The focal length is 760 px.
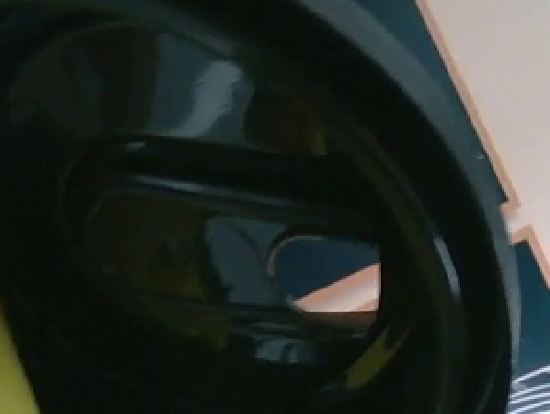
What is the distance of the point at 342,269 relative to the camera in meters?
0.74

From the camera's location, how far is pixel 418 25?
2.552ft

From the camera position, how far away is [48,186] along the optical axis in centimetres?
10.7

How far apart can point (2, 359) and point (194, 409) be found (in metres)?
0.03

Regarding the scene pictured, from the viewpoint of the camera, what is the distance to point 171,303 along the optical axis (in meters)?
0.12

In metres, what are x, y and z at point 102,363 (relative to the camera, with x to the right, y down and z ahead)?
(-0.026, 0.024, 0.121)

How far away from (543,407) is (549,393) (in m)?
0.01

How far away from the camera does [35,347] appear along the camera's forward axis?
0.12m

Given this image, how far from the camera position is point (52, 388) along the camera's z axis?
0.12 m

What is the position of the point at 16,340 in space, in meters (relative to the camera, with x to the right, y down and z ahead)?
(-0.037, 0.019, 0.114)

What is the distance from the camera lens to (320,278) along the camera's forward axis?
0.74m

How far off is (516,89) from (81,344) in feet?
2.38

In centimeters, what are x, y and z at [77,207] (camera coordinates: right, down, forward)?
(-2.7, 0.0, 10.9)

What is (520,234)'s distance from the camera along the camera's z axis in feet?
2.47

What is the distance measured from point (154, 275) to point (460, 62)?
712 millimetres

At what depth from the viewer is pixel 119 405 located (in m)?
0.12
